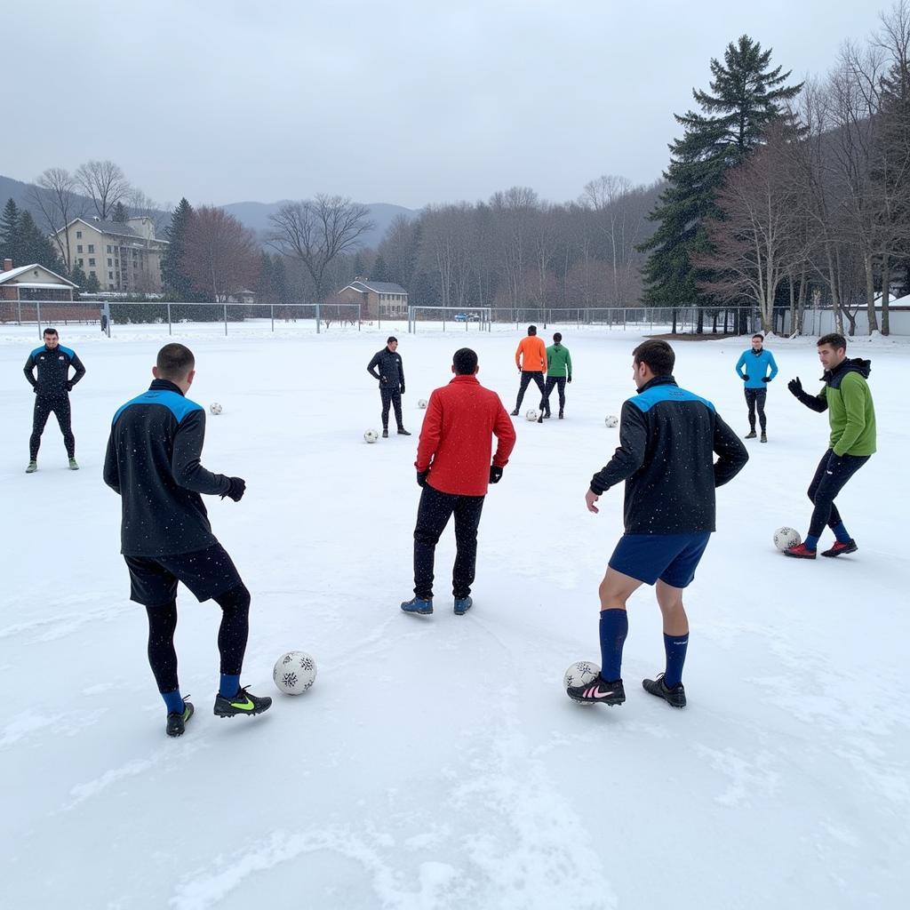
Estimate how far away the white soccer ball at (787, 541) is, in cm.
629.3
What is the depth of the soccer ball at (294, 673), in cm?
379.1
